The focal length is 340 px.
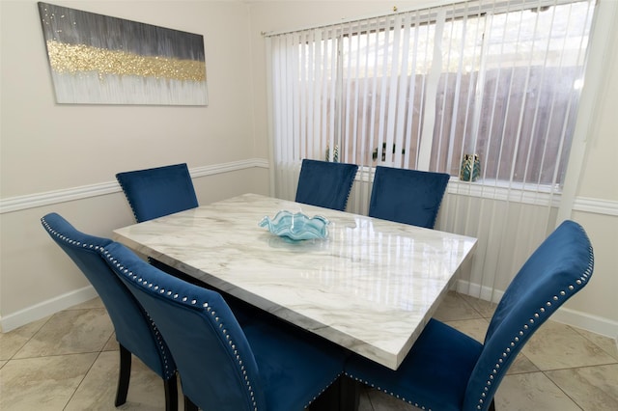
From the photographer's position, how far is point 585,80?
193 cm

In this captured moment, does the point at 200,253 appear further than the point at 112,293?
Yes

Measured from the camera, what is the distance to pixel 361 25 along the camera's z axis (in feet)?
8.60

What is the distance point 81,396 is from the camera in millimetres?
1670

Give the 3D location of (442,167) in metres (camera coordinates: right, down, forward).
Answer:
(0.99, -0.28, 2.48)

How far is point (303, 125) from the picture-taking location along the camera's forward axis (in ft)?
10.5

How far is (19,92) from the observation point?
203 centimetres

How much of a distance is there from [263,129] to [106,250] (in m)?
2.73

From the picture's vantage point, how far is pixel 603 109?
1939 mm

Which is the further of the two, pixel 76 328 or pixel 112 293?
pixel 76 328

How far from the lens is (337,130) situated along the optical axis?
296 centimetres

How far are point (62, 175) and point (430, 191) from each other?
243 centimetres

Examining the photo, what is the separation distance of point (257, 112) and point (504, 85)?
2.30 m

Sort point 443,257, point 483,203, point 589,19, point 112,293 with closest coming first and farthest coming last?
1. point 112,293
2. point 443,257
3. point 589,19
4. point 483,203

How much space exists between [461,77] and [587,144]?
848 millimetres

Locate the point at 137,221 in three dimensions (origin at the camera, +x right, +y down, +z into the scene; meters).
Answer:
(-1.07, 0.10, 2.11)

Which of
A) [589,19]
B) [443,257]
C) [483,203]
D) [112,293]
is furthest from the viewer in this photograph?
[483,203]

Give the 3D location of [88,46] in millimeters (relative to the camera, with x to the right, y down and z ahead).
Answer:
(-1487, -1070, 2268)

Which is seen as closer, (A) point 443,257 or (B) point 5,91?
(A) point 443,257

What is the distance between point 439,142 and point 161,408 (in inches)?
92.3

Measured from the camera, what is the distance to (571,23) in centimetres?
193

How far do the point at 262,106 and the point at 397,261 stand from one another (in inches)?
102

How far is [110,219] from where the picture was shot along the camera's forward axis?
2.59 metres
